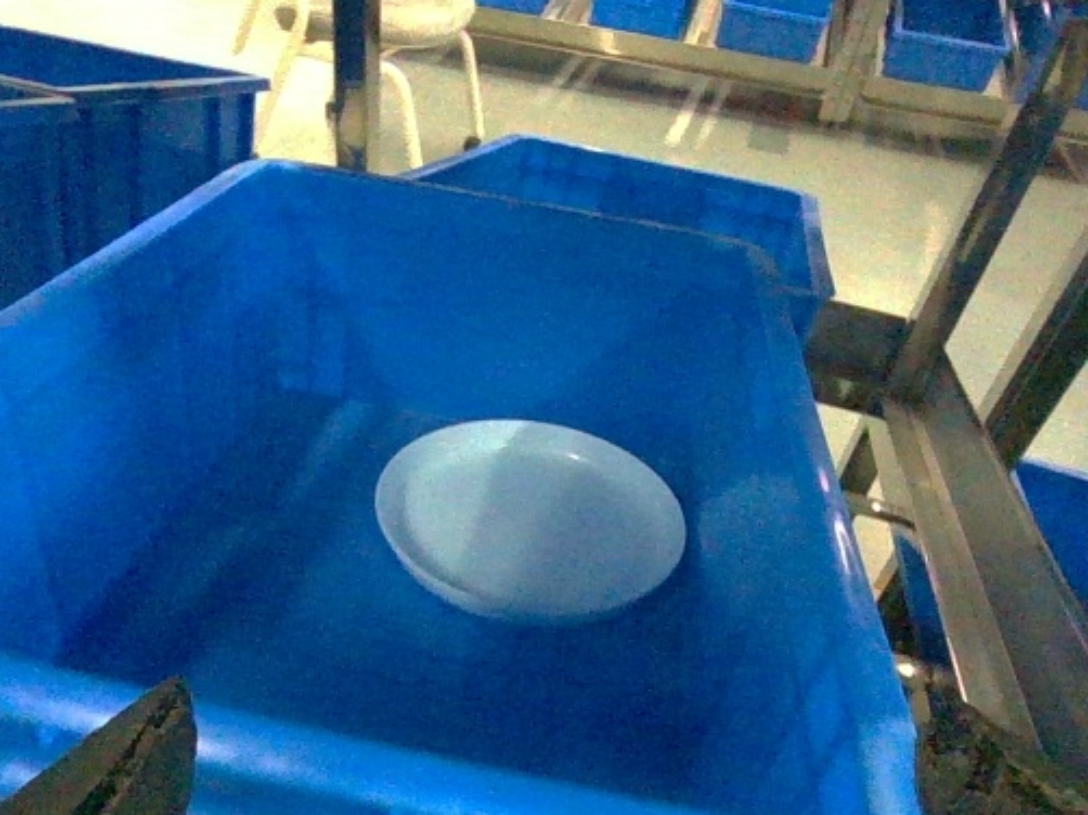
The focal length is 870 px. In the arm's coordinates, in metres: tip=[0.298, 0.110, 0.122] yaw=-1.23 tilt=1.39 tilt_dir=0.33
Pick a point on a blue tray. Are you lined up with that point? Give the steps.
Blue tray: at (456, 813)
Going straight down, the gripper lands: below the picture
Error right in the picture ≈ -0.008 m
Error up in the picture ≈ 0.036 m
Picture right, in the arm's axes = (cos(yaw), sin(yaw)) = (cos(-1.23), sin(-1.23)) = (0.334, -0.942)
Picture up, in the arm's axes = (-sin(yaw), cos(yaw)) = (0.942, 0.334)
Move = error right · picture right + error up · picture up = -0.008 · (0.334, -0.942) + 0.036 · (0.942, 0.334) = (0.031, 0.020) m
New position = tip + move = (0.298, 0.110) + (0.031, 0.020) = (0.329, 0.130) m
Length of the move = √(0.031² + 0.020²) = 0.037 m
Lined up (within 0.02 m)? 0.037 ≥ 0.02, so no
